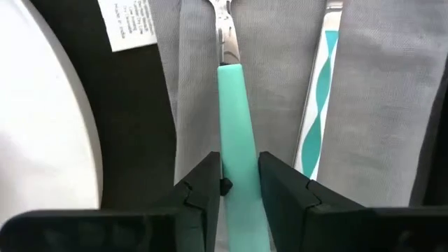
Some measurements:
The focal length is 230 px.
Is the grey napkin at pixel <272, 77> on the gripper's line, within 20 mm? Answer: Nope
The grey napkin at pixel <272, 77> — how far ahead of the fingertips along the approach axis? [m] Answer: 0.014
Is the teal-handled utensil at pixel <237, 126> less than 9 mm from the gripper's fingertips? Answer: Nope
